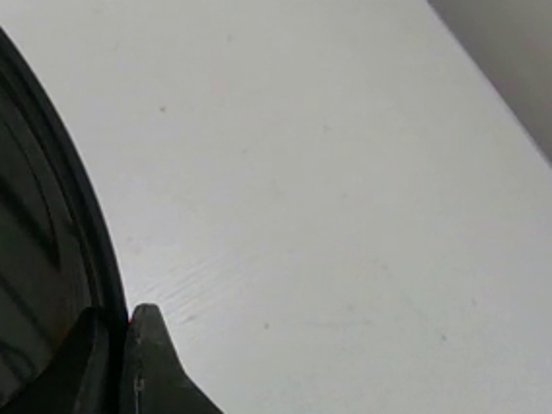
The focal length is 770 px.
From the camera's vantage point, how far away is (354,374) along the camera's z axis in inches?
18.74

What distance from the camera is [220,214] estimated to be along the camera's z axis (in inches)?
19.01

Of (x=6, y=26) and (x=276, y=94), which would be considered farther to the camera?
(x=276, y=94)

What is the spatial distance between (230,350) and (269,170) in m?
0.128

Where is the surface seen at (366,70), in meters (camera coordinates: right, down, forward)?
(0.064, -0.100, 0.587)

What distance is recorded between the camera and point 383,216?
53.6 centimetres

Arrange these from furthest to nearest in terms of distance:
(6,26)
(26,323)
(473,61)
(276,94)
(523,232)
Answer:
(473,61), (523,232), (276,94), (6,26), (26,323)

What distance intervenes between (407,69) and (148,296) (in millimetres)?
285

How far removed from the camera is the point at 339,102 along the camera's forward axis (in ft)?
1.848

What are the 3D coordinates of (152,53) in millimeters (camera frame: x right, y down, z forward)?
(-83, -103, 512)

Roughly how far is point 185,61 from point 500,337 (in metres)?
0.279

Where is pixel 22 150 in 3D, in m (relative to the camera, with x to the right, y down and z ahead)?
(-0.052, -0.012, 0.154)

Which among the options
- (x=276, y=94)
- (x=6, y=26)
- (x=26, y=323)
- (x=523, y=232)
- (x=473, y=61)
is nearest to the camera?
(x=26, y=323)

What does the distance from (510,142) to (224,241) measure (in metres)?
0.261

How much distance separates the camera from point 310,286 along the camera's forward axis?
489 millimetres

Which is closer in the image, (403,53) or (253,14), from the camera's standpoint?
(253,14)

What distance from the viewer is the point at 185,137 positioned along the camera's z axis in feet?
1.625

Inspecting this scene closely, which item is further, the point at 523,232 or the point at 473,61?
the point at 473,61

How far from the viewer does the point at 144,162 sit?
18.70 inches

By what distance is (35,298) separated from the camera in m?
0.168

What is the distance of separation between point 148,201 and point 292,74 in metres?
0.155

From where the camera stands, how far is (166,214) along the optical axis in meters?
0.467
